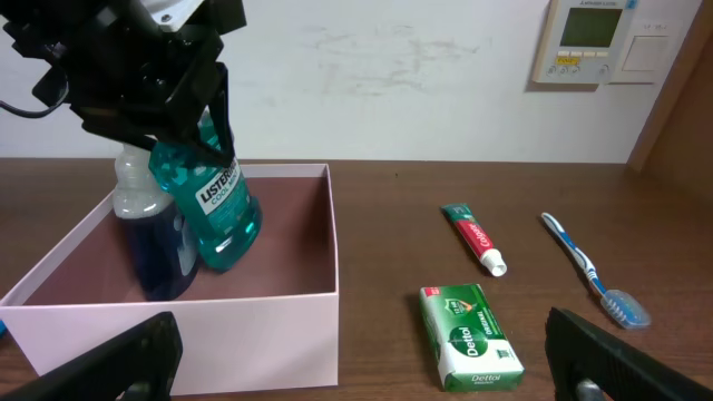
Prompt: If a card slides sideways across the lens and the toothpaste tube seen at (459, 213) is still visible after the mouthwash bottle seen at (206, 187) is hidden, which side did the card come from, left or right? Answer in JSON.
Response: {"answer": "left"}

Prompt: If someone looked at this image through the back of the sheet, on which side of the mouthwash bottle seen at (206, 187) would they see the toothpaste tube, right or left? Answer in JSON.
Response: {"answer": "left"}

